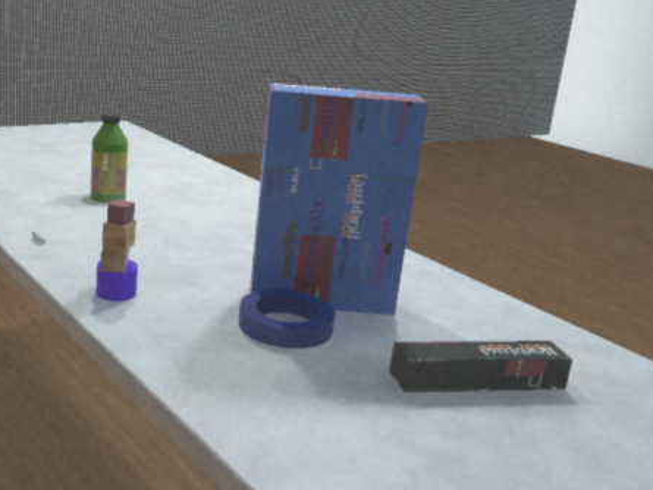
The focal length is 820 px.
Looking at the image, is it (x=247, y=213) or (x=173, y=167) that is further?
(x=173, y=167)

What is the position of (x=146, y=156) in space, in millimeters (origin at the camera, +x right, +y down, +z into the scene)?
(-375, -185, 1680)

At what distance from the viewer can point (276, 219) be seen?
100.9 centimetres

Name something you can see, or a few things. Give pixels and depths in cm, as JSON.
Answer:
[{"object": "cube", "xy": [121, 211], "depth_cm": 97.6}, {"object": "cylinder", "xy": [118, 283], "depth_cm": 99.0}, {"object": "box", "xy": [336, 194], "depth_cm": 100.6}]

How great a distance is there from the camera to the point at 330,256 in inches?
40.65

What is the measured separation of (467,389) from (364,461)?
192 millimetres

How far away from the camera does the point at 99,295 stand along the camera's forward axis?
1.001 metres

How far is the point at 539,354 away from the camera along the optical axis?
928 mm

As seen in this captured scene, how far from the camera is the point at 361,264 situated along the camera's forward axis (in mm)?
1041

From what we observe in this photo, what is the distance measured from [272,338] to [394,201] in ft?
0.744

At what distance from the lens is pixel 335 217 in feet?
3.333

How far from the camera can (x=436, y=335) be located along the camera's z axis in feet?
3.379

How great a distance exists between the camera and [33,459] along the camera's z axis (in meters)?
1.794

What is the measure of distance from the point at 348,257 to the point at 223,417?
1.034 ft

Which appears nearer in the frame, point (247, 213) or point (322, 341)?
point (322, 341)

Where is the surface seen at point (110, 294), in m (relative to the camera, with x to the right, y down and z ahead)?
(-0.265, 0.061, 0.993)

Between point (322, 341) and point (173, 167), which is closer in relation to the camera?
point (322, 341)

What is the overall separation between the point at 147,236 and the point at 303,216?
32.5 cm
